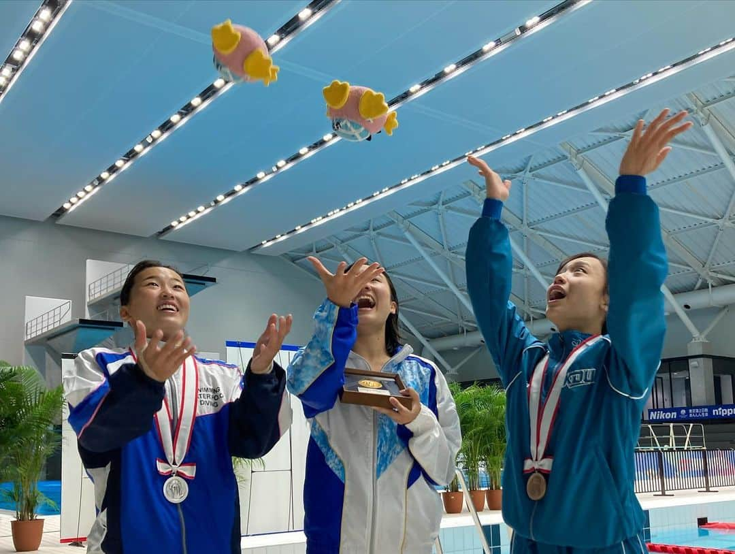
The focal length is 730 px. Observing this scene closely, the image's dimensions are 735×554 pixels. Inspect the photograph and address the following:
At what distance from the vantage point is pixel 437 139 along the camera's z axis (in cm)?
1681

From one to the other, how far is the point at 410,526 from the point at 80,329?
59.8 feet

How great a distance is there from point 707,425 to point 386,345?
22.3 meters

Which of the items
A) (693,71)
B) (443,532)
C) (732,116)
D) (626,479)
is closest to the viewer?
(626,479)

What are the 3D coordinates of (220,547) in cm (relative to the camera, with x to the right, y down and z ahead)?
(-46, 84, 228)

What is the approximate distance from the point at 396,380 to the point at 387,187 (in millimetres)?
17905

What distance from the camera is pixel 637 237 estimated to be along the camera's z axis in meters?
2.12

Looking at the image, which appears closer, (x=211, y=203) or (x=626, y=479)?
(x=626, y=479)

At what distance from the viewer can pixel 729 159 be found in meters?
17.9

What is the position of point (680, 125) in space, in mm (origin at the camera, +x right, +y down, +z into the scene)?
(960, -464, 2236)

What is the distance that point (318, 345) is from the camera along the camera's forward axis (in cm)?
245

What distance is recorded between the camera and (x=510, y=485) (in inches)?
94.2

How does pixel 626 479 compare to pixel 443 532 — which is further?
pixel 443 532

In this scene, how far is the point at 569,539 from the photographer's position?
7.06ft

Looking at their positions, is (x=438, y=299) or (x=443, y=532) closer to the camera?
(x=443, y=532)

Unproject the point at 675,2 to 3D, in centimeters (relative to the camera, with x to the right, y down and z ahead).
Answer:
(484, -431, 1148)

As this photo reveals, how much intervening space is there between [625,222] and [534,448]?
771 mm

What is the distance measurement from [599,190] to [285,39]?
1178 cm

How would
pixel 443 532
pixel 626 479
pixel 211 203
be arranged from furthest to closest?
pixel 211 203 → pixel 443 532 → pixel 626 479

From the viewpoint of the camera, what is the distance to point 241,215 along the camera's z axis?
73.8 feet

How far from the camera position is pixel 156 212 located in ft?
71.9

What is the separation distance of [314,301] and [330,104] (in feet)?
89.0

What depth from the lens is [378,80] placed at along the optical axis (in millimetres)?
13906
